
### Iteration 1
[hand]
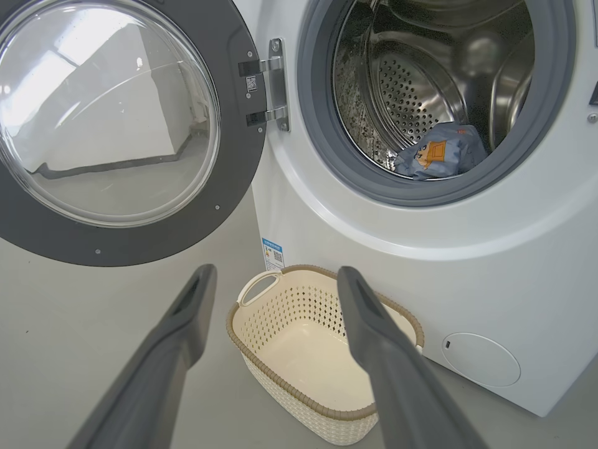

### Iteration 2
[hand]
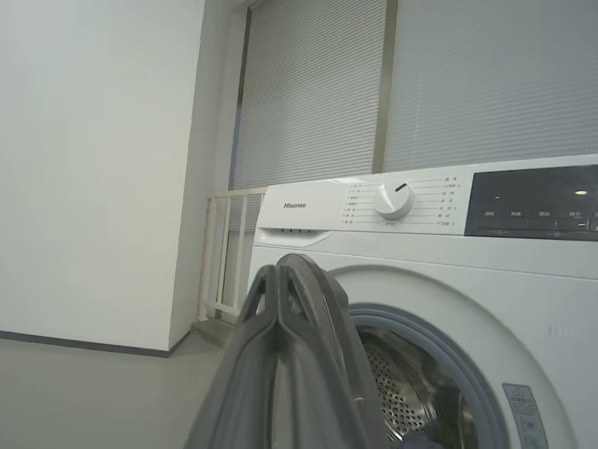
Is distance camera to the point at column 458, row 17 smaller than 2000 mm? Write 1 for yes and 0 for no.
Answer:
1
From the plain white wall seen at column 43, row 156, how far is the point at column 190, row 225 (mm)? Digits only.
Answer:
783
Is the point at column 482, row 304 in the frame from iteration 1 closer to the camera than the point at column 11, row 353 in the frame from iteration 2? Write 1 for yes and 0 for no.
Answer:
1
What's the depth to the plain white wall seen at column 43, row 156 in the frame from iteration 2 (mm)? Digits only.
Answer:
1346
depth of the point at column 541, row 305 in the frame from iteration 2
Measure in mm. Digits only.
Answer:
320
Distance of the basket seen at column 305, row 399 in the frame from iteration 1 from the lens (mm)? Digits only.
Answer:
354
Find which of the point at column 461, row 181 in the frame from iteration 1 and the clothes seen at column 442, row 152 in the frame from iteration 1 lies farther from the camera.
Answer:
clothes seen at column 442, row 152 in the frame from iteration 1
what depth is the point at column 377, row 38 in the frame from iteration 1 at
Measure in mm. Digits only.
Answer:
621
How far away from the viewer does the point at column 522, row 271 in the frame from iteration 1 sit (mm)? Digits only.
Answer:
368
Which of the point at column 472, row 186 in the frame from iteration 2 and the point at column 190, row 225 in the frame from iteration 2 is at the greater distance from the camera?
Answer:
point at column 190, row 225 in the frame from iteration 2
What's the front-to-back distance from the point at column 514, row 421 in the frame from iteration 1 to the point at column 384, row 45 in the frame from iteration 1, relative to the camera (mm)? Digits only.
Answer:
171
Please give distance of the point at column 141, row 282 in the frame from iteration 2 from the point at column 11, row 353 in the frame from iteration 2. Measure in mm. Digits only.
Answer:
634
